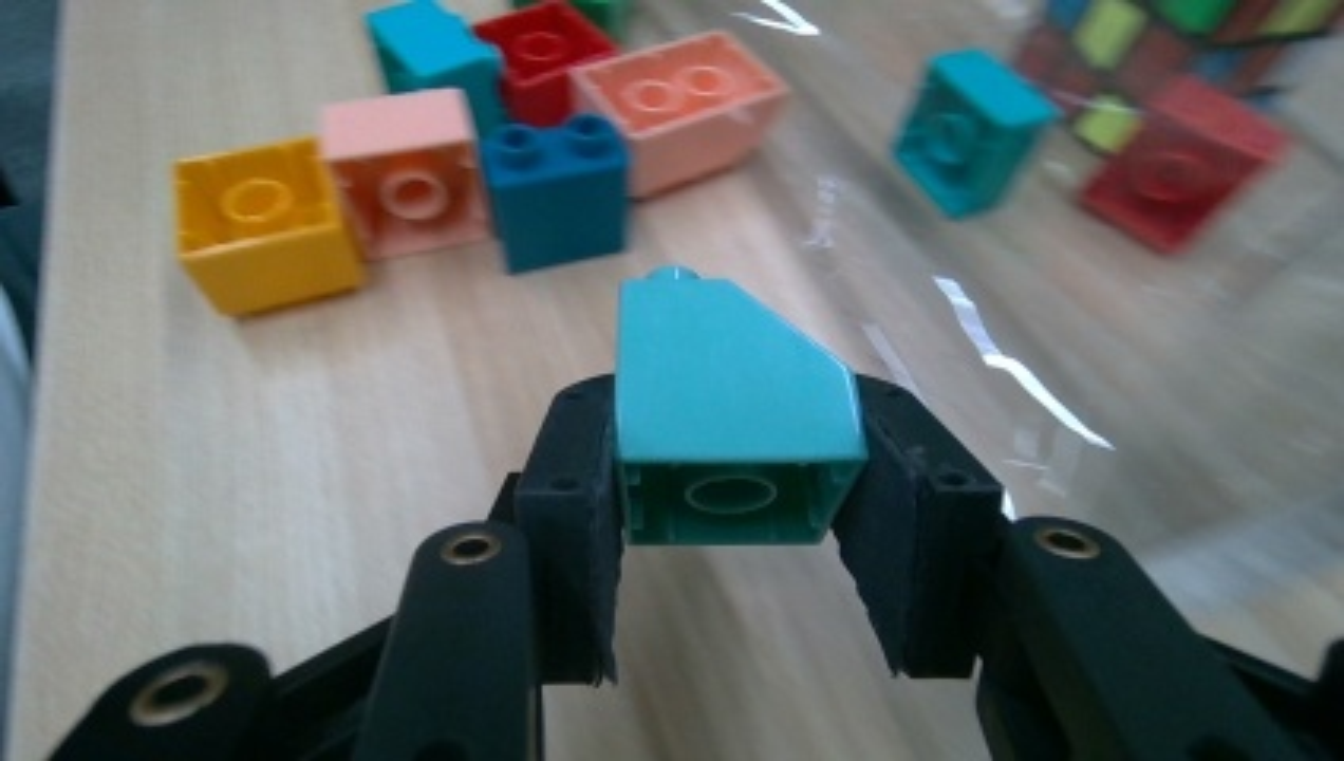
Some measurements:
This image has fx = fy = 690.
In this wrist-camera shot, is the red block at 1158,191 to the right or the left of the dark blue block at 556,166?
Right
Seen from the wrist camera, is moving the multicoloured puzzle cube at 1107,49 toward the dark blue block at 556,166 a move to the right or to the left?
Left
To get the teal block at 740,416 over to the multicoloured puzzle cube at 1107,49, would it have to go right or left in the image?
Right
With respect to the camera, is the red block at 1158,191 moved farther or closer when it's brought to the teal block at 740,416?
Closer
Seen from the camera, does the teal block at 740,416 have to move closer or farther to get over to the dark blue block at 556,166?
Farther
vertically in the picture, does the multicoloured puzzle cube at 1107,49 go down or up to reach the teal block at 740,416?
Down
